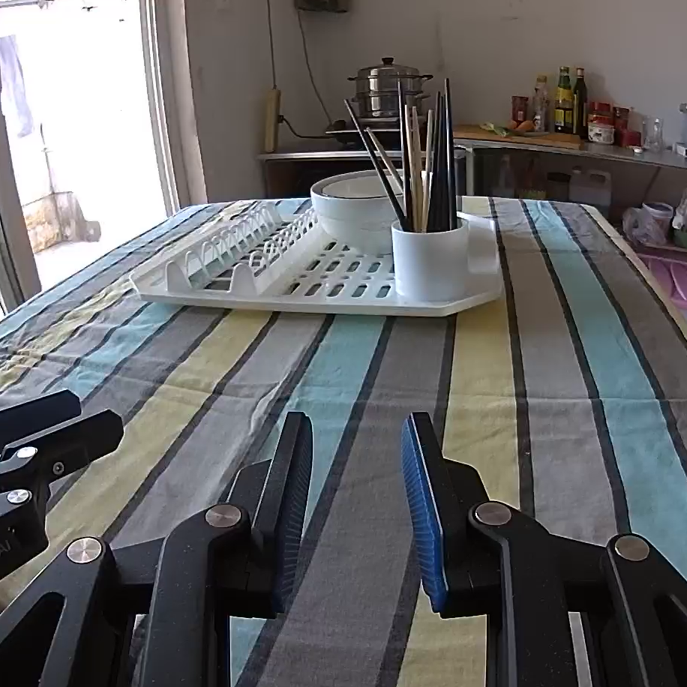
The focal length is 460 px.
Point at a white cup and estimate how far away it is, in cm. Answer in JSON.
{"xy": [429, 259], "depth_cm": 37.2}
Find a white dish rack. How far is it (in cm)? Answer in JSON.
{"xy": [216, 273], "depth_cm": 49.0}
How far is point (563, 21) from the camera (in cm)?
131.9
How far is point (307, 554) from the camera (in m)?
0.192
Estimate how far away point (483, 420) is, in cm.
26.7
